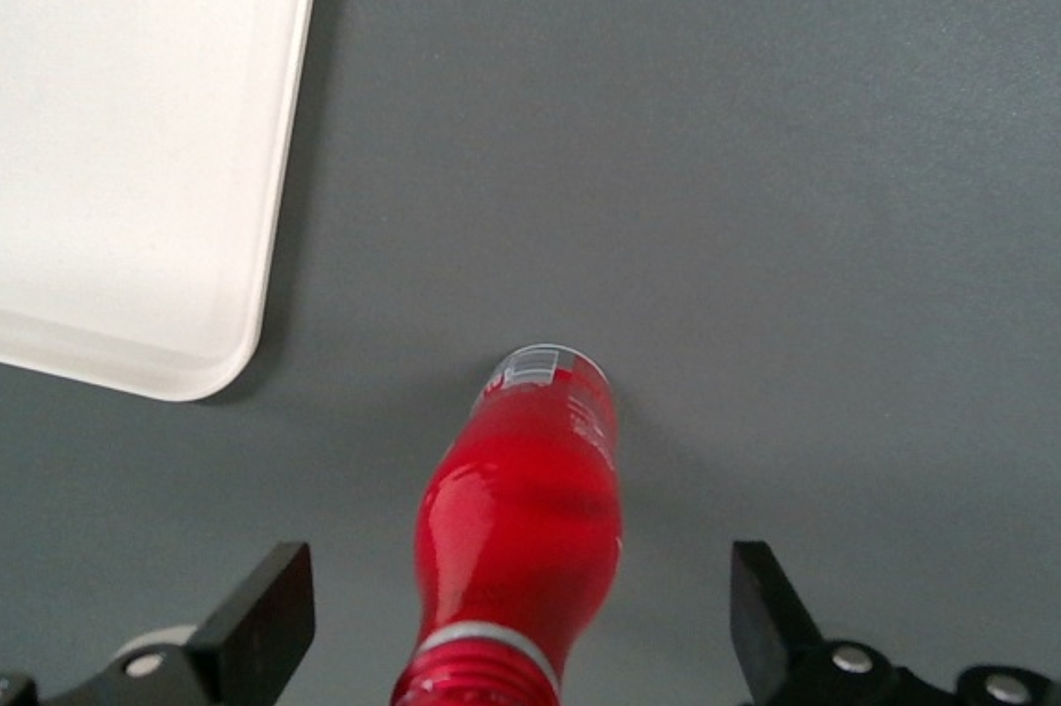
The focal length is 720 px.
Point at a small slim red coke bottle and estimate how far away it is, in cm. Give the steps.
Position in the image: (520, 512)
Edges: (416, 540), (612, 576)
Size in pixels = sqrt((612 - 416)^2 + (576 - 540)^2) = 199 px
Physical size ≈ 4.4 cm
Depth = focal length * physical size / size in pixels = 720 * 4.4 / 199 = 15.9 cm
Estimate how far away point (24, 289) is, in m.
0.282
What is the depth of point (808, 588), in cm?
29.5
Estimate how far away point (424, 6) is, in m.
0.262
